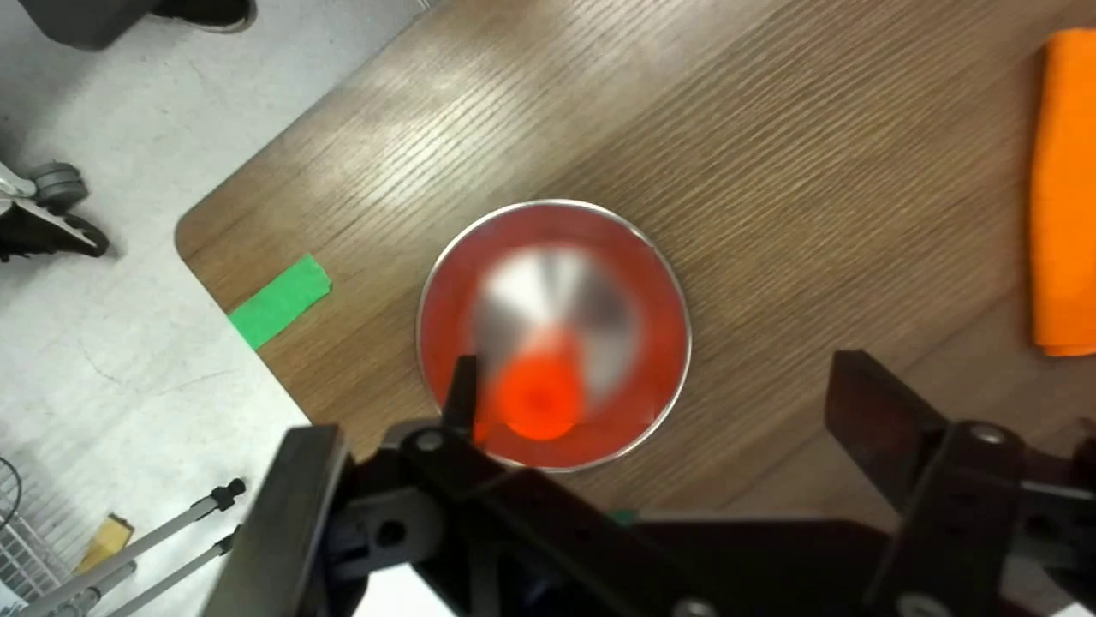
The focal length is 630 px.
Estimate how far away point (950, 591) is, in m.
0.07
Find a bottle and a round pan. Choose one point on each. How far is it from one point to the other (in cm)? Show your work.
Bottle: pixel (539, 397), depth ~ 33.8 cm
Round pan: pixel (658, 284), depth ~ 31.6 cm
Offset in the image plane ~ 8.5 cm
Depth offset = 33.8 - 31.6 = 2.2 cm
Distance = sqrt(offset in the image plane**2 + depth offset**2) = sqrt(8.5**2 + 2.2**2) = 8.8 cm
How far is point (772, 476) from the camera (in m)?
0.34
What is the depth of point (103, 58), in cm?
102.5
